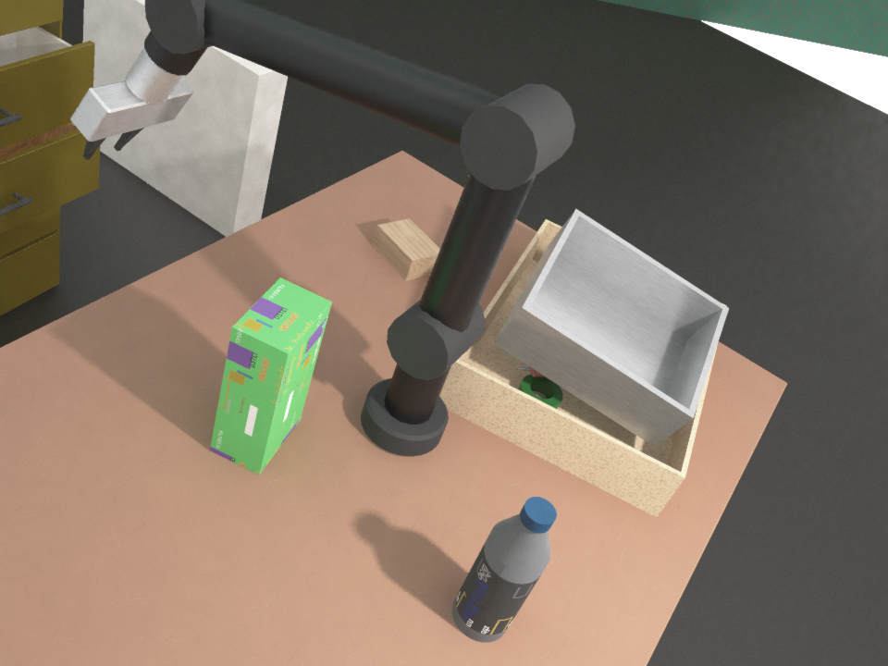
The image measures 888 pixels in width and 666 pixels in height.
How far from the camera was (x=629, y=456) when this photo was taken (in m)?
1.019

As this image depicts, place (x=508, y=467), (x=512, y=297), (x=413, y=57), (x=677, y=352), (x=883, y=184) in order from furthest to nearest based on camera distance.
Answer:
(x=883, y=184) > (x=413, y=57) > (x=512, y=297) > (x=677, y=352) > (x=508, y=467)

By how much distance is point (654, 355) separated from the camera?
3.826ft

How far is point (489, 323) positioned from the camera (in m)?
1.216

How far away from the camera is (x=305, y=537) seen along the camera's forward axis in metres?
0.889

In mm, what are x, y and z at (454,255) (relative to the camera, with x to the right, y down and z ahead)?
(10, -75, 854)

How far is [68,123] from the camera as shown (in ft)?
5.551

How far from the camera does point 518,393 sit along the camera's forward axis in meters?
1.031

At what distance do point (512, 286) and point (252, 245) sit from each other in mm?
375

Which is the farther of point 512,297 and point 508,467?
point 512,297

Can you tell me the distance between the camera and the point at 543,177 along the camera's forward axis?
10.365 ft

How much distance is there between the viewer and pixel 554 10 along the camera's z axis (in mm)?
4565

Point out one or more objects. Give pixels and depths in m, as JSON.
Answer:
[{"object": "bottle", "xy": [505, 572], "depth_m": 0.788}, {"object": "box", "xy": [268, 374], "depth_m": 0.842}]

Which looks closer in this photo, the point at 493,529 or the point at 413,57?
the point at 493,529

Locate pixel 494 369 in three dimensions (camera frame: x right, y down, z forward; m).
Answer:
(0.067, 0.048, 1.164)

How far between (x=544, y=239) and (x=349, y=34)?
99.88 inches

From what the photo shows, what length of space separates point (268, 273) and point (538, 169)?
52.4 cm

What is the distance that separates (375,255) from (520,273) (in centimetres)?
21.5
